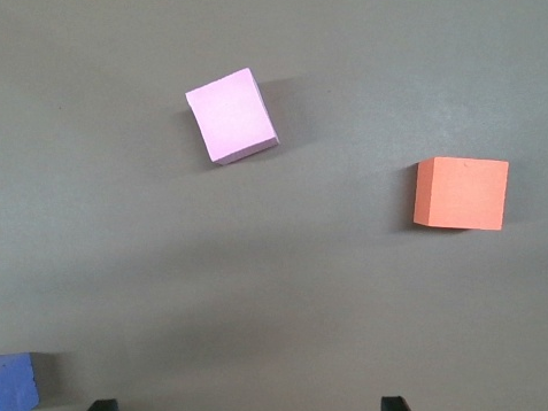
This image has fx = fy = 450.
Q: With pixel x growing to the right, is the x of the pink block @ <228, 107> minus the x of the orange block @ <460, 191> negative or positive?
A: negative
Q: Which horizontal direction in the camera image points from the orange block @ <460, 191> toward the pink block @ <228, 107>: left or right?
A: left
